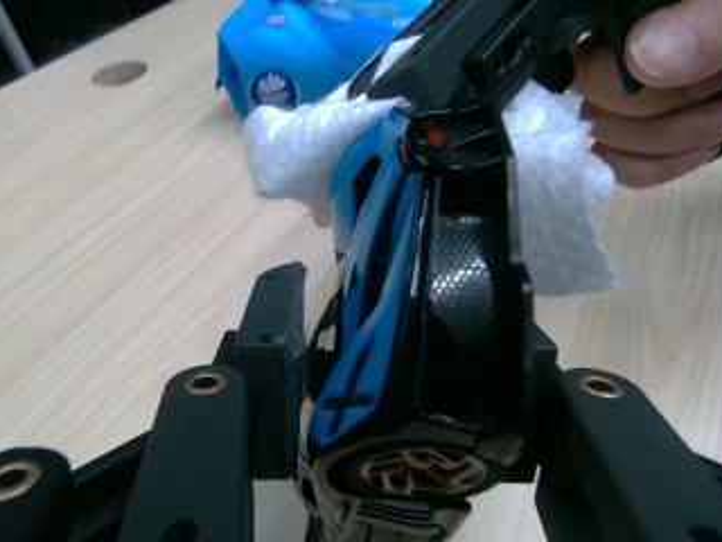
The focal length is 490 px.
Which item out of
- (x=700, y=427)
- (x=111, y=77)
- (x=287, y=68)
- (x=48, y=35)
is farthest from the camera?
(x=48, y=35)

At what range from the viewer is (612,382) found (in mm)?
73

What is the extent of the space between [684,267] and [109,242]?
1.006 ft

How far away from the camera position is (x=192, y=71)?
1.368 feet

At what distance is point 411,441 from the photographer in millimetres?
70

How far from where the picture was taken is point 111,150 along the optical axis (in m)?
0.338

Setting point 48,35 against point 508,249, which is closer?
point 508,249

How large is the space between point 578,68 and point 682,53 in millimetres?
38

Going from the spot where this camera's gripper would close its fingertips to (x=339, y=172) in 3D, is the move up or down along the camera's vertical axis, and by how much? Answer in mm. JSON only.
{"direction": "up", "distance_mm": 27}

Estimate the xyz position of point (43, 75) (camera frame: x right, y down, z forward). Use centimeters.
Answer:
(-29.0, -17.9, 42.7)

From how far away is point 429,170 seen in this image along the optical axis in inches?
2.94

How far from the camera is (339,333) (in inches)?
3.06

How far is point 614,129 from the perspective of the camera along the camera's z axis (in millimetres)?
170

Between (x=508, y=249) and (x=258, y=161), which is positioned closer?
(x=508, y=249)

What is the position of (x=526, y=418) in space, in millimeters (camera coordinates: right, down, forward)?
(24, 21, 72)

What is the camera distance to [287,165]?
11.2cm

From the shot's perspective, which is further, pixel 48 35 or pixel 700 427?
pixel 48 35

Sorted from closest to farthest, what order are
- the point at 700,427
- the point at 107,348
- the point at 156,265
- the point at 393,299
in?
the point at 393,299 < the point at 700,427 < the point at 107,348 < the point at 156,265

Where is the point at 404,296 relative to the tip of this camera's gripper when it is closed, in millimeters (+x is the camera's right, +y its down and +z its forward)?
(4, -4, -44)

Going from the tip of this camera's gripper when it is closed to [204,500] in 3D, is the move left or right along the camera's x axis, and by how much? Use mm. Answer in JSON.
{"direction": "left", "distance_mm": 18}

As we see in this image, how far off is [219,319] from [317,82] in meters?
0.168

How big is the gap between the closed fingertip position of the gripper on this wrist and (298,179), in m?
0.033

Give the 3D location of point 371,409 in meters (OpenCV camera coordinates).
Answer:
(0.001, 0.019, 0.068)

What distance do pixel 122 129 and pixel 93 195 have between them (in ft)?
0.255

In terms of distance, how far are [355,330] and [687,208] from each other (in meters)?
0.277

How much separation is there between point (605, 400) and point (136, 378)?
0.200 meters

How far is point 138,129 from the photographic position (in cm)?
35.6
